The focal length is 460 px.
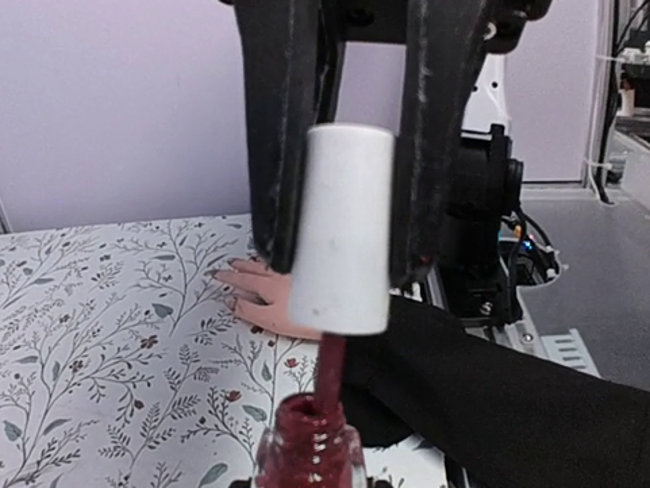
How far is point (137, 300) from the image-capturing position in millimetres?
466

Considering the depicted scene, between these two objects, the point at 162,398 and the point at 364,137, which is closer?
the point at 364,137

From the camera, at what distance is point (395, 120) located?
2.037 ft

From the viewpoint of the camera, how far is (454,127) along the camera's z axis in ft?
0.215

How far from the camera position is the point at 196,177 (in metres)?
0.666

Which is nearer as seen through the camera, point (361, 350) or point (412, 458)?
point (412, 458)

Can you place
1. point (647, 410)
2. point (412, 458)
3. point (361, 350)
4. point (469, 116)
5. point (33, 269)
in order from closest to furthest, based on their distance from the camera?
point (647, 410) < point (412, 458) < point (361, 350) < point (469, 116) < point (33, 269)

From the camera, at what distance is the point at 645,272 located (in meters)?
0.429

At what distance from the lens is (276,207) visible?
0.068 metres

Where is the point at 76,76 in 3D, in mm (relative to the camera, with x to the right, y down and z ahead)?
(-368, -255, 591)

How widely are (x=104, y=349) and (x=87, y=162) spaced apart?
0.388 m

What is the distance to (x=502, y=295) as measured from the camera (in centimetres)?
40.2

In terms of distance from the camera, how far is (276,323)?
1.290ft

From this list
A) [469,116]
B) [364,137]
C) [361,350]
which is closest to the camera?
[364,137]

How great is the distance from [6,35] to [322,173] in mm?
765

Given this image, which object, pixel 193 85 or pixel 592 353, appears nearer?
pixel 592 353

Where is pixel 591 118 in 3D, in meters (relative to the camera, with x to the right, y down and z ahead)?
(0.386, -0.186, 0.579)

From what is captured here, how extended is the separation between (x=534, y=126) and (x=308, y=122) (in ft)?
2.044

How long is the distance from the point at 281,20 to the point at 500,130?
13.66 inches

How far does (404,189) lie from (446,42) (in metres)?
0.023

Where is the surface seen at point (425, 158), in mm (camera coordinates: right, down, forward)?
(14, -12, 65)

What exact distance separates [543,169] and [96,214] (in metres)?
0.710

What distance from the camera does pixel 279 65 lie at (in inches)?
2.60
